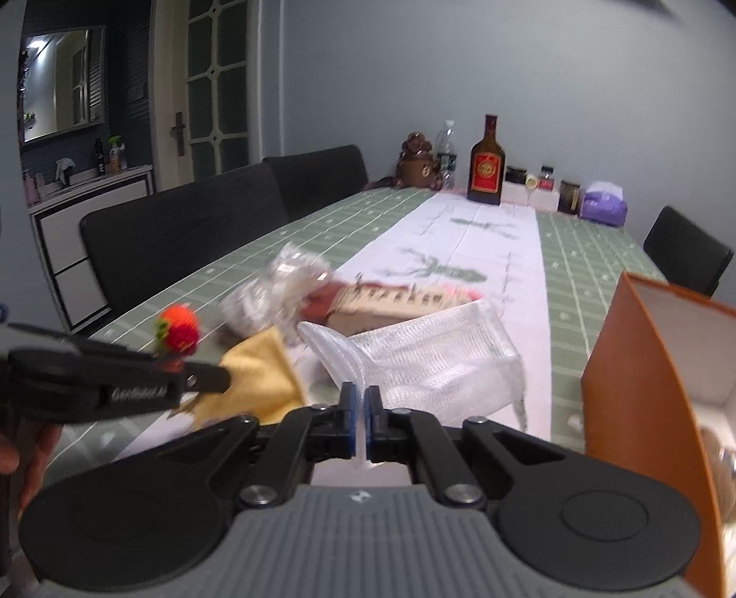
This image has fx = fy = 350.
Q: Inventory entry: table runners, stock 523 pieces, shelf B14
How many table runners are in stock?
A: There are 523 pieces in stock.
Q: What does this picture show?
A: A black two-fingered gripper is held over a dining table with a yellow cloth, clear plastic packaging and other items on it.
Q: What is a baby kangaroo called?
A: A joey
Q: the orange box at [647, 368] or the surface at [589, 336] nearer to camera
A: The orange box at [647, 368].
Q: what depth is the surface at [610, 117] at
A: 29.9 inches.
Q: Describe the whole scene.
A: A long table with a green checked cloth and a white runner stands in a room with pale walls, with bottles and jars at its far end. A black gripper is in front, near a yellow cloth and some clear packaging, with an orange-sided box on the right. A doorway, a mirror and a counter are in the background on the left.
Q: distance camera the surface at [247, 296]
A: 11.8 inches.
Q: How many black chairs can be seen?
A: Three chairs
